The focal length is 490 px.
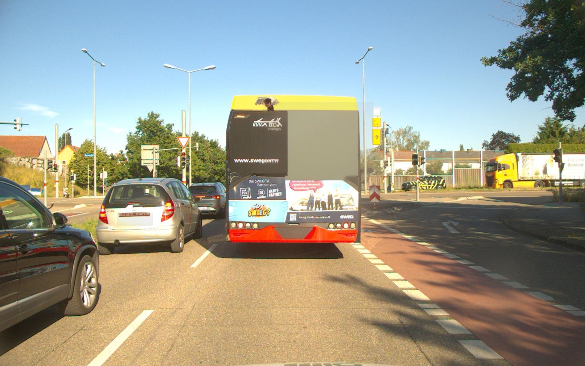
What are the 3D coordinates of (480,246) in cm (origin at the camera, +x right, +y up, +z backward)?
(441, -152, -1182)

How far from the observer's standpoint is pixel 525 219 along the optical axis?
17.8 meters

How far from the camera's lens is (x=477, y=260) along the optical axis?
32.3ft

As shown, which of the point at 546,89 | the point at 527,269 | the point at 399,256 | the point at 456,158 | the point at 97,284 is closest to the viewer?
the point at 97,284

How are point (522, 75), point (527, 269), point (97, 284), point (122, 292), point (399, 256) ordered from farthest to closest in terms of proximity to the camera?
point (522, 75)
point (399, 256)
point (527, 269)
point (122, 292)
point (97, 284)

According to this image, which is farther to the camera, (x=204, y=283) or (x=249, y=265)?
(x=249, y=265)

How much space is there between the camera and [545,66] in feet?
40.9

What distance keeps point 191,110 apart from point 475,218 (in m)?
20.1

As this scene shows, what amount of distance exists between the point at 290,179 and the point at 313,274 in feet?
5.79

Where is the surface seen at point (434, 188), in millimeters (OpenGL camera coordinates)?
(12418, -774, -44634)

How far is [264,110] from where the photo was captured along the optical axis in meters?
9.04

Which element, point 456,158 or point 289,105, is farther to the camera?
point 456,158

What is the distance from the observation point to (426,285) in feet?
24.1

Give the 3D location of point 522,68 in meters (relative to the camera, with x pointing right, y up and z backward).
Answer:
(5.70, 2.69, -12.42)

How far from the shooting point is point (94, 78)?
4428cm

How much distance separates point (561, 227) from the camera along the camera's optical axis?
48.9 feet

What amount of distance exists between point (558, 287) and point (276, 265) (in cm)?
458

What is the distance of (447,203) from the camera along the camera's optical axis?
30.1m

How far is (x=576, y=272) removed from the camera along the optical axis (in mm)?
8623

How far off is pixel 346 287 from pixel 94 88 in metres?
42.8

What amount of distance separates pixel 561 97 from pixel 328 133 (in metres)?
11.5

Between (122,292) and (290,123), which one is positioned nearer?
(122,292)

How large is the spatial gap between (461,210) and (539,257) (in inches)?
561
